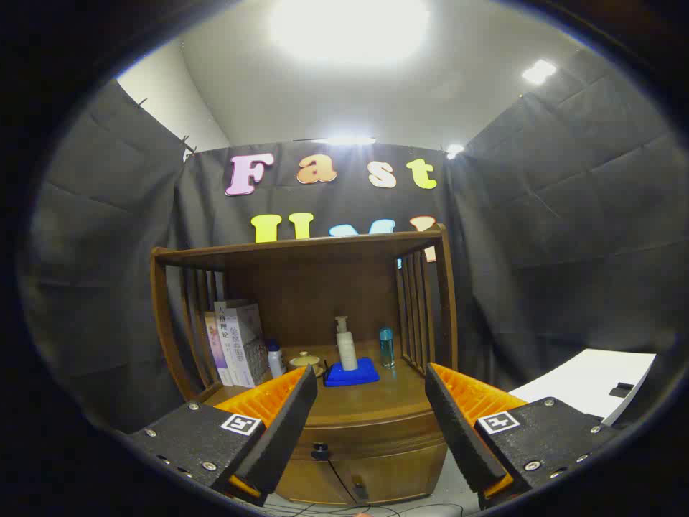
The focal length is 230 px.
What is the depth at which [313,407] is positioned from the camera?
0.40m

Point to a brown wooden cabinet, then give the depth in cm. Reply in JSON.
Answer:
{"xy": [362, 431], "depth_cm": 30.9}

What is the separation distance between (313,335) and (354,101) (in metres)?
2.52

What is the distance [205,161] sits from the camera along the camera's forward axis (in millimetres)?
1114

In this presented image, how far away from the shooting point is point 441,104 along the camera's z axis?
6.056 feet

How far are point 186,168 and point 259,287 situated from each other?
1054mm

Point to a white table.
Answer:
(592, 380)

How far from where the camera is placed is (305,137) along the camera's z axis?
248.2cm

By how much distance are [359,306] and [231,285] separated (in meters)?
0.41

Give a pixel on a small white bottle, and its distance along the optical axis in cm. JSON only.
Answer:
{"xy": [274, 359], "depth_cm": 53.9}

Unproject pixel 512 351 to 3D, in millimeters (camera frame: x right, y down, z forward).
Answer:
(833, 536, 871)

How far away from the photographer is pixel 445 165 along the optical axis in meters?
1.40

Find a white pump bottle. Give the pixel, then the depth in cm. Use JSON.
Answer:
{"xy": [346, 346], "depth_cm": 59.5}

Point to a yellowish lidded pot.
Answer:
(305, 361)

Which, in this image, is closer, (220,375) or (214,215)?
(220,375)

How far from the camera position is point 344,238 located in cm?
37.1

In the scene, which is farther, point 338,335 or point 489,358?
point 489,358

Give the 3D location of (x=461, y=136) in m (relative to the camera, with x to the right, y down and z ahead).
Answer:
(1.355, -1.737, 2.222)

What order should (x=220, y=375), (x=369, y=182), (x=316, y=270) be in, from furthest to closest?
(x=369, y=182), (x=316, y=270), (x=220, y=375)

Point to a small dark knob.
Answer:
(320,451)

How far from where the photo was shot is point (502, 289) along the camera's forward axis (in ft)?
3.26

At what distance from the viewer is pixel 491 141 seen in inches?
40.19

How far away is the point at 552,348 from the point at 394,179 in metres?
1.34
